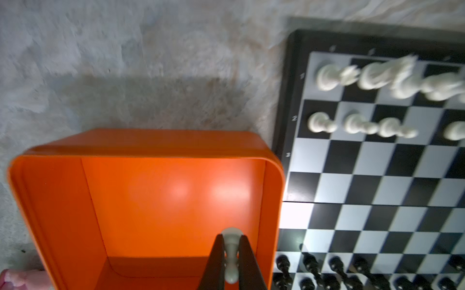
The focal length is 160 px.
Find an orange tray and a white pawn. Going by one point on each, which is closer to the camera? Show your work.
Orange tray: pixel (128, 198), depth ~ 17.6 cm
White pawn: pixel (320, 123), depth ~ 13.5 cm
Compare the depths: 13.5 < 17.6
Closer: white pawn
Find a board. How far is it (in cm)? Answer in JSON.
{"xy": [373, 202], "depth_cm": 17.2}
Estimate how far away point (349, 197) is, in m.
0.169
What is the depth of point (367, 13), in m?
0.134
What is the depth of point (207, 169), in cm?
16.8
